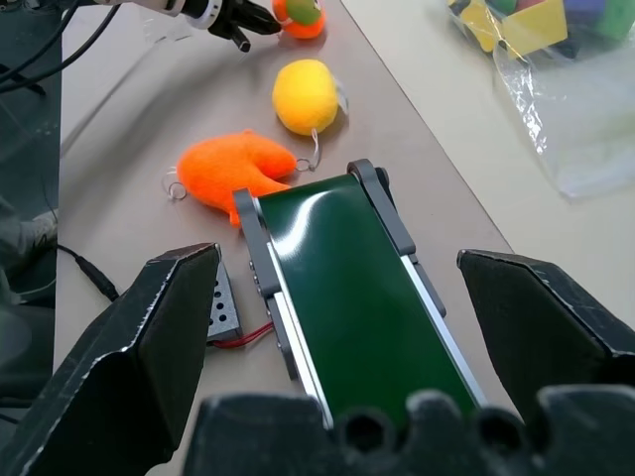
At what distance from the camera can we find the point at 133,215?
367mm

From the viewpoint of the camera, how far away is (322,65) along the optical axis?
42.9 centimetres

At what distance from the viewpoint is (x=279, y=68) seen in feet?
1.61

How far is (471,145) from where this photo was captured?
0.42 m

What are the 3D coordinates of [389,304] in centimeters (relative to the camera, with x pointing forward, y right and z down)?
(25.8, 5.0, 4.5)

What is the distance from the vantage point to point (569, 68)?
47.3cm

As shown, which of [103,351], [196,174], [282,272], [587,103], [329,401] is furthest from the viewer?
[587,103]

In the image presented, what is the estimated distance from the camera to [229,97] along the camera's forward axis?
1.514ft

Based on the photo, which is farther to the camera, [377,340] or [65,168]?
[65,168]

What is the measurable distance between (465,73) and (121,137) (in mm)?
419

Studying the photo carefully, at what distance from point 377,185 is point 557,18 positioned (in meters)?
0.35

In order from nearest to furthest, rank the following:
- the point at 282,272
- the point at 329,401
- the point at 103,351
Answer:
the point at 103,351
the point at 329,401
the point at 282,272

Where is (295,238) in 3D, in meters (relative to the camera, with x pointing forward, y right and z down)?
(0.282, -0.012, 0.001)

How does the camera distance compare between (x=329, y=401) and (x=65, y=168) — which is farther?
(x=65, y=168)

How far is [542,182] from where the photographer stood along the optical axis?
39.6 centimetres

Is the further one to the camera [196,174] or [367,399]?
[196,174]

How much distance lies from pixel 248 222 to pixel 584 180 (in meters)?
0.35

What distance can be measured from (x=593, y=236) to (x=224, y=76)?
17.19 inches

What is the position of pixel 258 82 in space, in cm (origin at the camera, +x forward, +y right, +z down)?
(47.6, -6.6, -18.7)

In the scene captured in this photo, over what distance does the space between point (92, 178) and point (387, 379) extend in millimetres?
342

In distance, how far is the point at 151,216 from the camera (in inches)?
14.42

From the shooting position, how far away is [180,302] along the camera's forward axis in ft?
0.24

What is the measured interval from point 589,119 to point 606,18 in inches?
5.54
